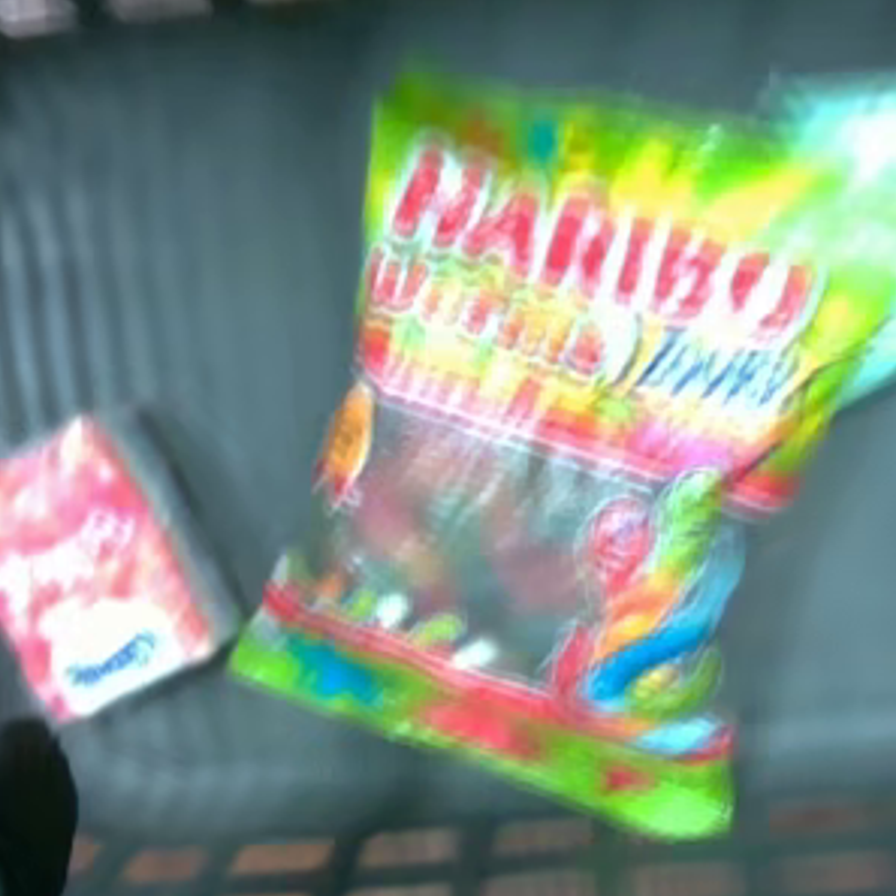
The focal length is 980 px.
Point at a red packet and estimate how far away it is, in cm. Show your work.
Position in the image: (104, 589)
Edge pixels: (32, 447), (150, 684)
Span in the image = sqrt((150 - 32)^2 + (684 - 447)^2) = 265 px
Physical span: about 6.9 cm
Depth = focal length * physical span / span in the image = 980 * 6.9 / 265 = 25.5 cm
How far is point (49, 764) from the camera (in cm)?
9.0
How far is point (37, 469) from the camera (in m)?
0.254
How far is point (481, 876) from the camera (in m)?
0.248
